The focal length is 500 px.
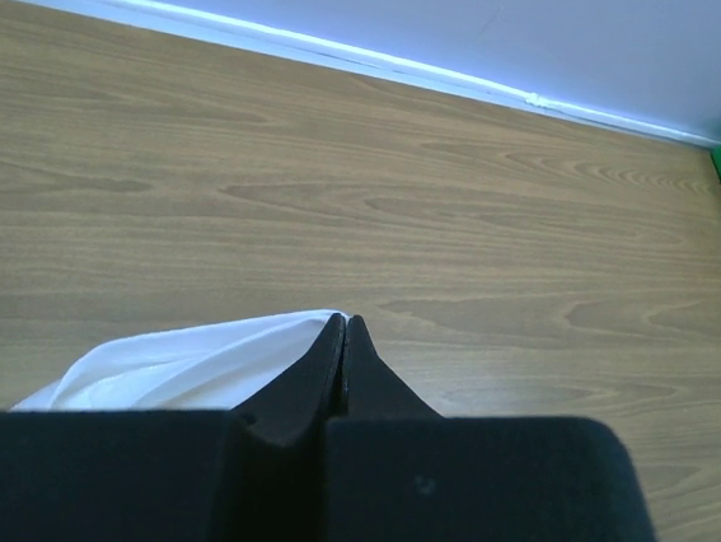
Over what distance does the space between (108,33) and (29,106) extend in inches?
3.61

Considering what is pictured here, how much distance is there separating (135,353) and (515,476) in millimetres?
332

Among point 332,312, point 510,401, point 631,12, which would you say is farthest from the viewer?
point 631,12

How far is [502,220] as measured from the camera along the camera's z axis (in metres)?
0.481

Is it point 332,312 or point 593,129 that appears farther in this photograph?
point 593,129

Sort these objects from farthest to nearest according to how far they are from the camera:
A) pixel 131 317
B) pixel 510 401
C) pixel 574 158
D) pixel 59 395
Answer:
1. pixel 574 158
2. pixel 510 401
3. pixel 131 317
4. pixel 59 395

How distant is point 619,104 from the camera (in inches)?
23.22

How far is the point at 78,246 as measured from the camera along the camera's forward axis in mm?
343

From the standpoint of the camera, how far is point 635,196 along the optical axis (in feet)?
1.846

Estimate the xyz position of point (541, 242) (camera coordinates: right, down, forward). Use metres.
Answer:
(0.179, -0.028, 0.489)

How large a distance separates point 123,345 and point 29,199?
0.123 meters

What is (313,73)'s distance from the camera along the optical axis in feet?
1.517

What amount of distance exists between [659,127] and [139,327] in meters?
0.640

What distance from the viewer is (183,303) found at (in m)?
0.354

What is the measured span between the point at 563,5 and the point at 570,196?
0.609 ft

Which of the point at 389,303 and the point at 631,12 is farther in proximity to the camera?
the point at 631,12

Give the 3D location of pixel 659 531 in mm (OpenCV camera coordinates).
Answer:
(259, 225, 427)

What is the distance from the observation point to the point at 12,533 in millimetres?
29

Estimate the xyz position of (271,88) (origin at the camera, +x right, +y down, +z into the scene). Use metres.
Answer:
(-0.079, -0.163, 0.441)

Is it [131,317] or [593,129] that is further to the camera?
[593,129]

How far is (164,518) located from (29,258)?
14.42 inches

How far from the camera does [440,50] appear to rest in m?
0.500

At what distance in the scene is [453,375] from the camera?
408 millimetres
